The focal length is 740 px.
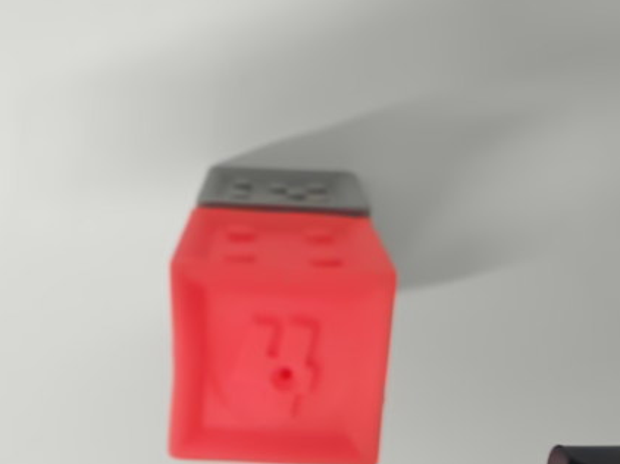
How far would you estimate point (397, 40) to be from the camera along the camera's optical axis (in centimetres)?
26.6

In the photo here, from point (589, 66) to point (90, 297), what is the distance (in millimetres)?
201

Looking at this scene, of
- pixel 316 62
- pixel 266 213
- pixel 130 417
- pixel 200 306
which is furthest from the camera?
pixel 130 417

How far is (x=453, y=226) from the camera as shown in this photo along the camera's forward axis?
284 mm

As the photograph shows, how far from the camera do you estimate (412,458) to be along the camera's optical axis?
0.308m

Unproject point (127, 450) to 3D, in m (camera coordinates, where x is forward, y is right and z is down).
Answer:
(0.301, -0.076, 0.090)

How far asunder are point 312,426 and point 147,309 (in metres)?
0.122

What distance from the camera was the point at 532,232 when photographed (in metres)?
0.286

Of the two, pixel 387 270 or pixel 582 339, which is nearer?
pixel 387 270

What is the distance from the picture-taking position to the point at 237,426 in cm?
18.4

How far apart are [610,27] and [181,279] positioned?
0.183m

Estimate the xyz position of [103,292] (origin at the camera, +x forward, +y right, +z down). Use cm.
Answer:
(28.4, -8.0, 2.4)

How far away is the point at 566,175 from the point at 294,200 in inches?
4.19

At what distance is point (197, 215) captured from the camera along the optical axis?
21.5 cm

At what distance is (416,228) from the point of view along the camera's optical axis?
11.16 inches

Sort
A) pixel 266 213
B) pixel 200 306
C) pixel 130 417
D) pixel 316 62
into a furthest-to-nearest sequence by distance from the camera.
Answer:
1. pixel 130 417
2. pixel 316 62
3. pixel 266 213
4. pixel 200 306

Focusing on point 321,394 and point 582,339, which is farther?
point 582,339

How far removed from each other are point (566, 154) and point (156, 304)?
0.163m

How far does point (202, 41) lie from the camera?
0.863 feet

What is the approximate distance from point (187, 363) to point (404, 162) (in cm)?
13.0

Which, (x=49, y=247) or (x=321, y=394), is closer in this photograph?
(x=321, y=394)

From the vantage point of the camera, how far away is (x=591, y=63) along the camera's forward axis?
10.68 inches

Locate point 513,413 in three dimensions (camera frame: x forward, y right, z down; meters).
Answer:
(0.305, 0.082, 0.074)
